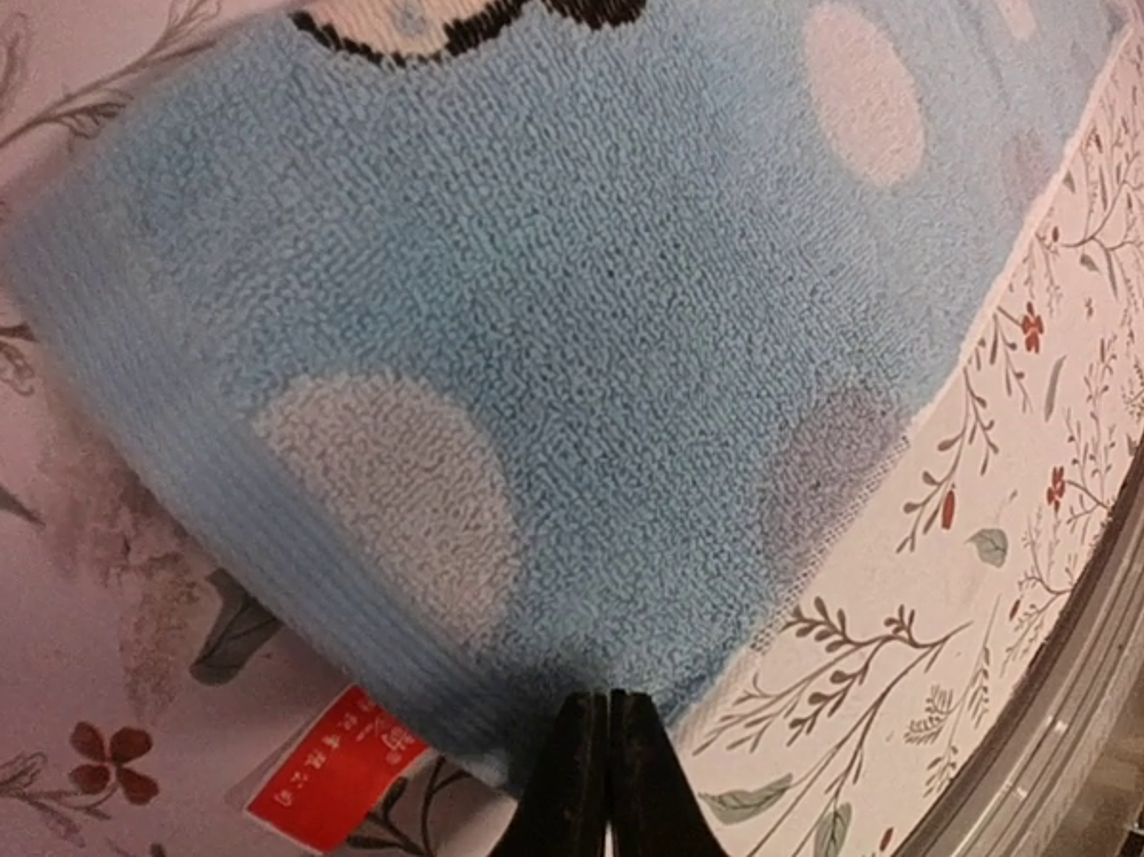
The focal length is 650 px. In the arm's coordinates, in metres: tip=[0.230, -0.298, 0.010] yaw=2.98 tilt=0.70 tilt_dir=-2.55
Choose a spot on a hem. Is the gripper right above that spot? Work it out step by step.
Hem: at (497, 742)
Spot straight below the gripper: (591, 704)
Error right in the picture ≈ -0.018 m
Error up in the picture ≈ -0.002 m
Picture right, in the arm's axes = (cos(yaw), sin(yaw)) = (cos(2.98), sin(2.98)) = (-0.987, 0.161)
Picture up, in the arm's axes = (-sin(yaw), cos(yaw)) = (-0.161, -0.987)
Move = error right × picture right + error up × picture up = -0.018 × (-0.987, 0.161) + (-0.002) × (-0.161, -0.987) = (0.018, -0.001) m
New position = tip + move = (0.230, -0.298) + (0.018, -0.001) = (0.248, -0.299) m
Distance to move = √(0.018² + (-0.001)²) = 0.018 m
Lined up (within 0.02 m)? 0.018 < 0.02, so yes
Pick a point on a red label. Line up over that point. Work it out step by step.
Red label: at (328, 790)
Spot straight below the gripper: (591, 704)
Error right in the picture ≈ -0.043 m
Error up in the picture ≈ -0.009 m
Picture right, in the arm's axes = (cos(yaw), sin(yaw)) = (cos(2.98), sin(2.98)) = (-0.987, 0.161)
Picture up, in the arm's axes = (-sin(yaw), cos(yaw)) = (-0.161, -0.987)
Move = error right × picture right + error up × picture up = -0.043 × (-0.987, 0.161) + (-0.009) × (-0.161, -0.987) = (0.044, 0.002) m
New position = tip + move = (0.230, -0.298) + (0.044, 0.002) = (0.274, -0.296) m
Distance to move = √(0.044² + 0.002²) = 0.044 m
Already lined up (within 0.02 m)? 0.044 ≥ 0.02, so no
